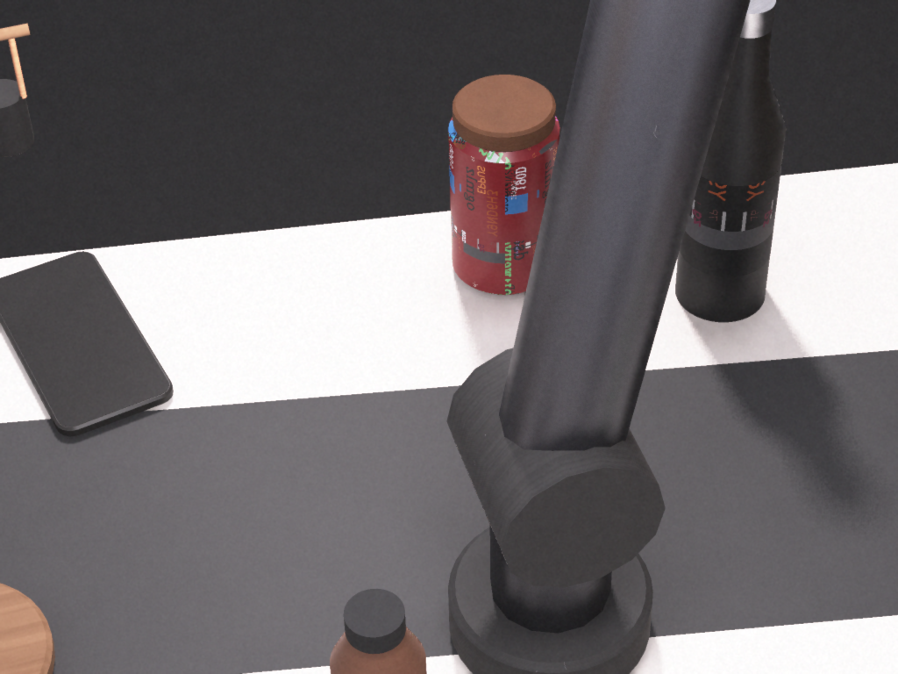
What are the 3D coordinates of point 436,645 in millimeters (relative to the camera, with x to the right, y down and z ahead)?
(-7, 173, 1076)

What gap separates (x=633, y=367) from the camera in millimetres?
915

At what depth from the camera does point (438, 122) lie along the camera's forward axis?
110.46 inches

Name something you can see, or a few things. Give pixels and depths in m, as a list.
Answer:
- phone (80, 344): 1.247 m

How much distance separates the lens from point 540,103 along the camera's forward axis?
1.212 metres

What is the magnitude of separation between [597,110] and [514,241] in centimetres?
42.5

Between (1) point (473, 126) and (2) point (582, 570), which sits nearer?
(2) point (582, 570)

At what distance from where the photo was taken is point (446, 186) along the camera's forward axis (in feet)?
8.851

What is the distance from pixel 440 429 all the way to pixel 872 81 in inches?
72.07

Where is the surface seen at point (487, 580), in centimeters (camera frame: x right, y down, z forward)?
(2.1, 13.5, 106.4)

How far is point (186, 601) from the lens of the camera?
3.615 ft

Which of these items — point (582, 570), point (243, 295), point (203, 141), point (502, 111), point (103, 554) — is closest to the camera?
point (582, 570)

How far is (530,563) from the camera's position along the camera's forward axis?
966mm

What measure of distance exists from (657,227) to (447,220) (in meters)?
0.498

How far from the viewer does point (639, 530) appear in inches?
38.35

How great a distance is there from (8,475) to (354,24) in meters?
1.909

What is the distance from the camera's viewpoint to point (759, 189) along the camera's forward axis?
3.900 feet

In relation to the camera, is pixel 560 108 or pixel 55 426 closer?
pixel 55 426
